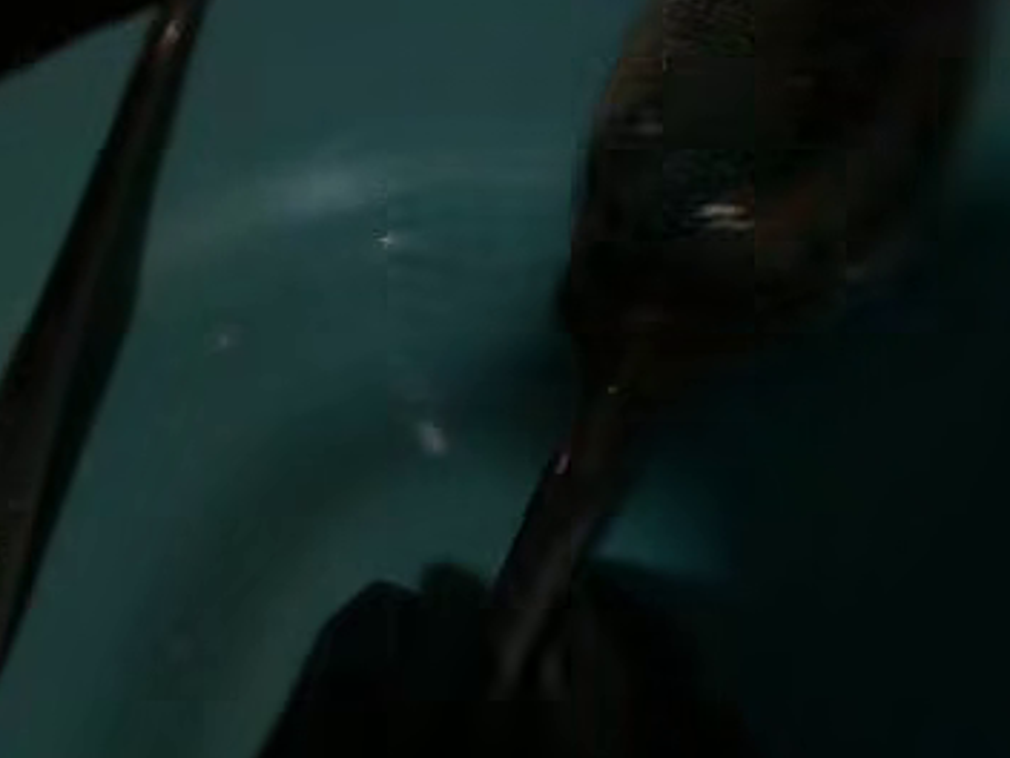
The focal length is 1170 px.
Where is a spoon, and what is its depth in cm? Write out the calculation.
Position in the image: (779, 110)
Opposite edges: (584, 175), (845, 294)
Size in the image = √((845 − 584)² + (294 − 175)²) = 287 px
Real size ≈ 2.6 cm
Depth = focal length × real size / size in the image = 1170 × 2.6 / 287 = 10.6 cm
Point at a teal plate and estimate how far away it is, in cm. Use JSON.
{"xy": [308, 443], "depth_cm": 12.9}
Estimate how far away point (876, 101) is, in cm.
10.2
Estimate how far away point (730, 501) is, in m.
0.11
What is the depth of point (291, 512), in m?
0.13
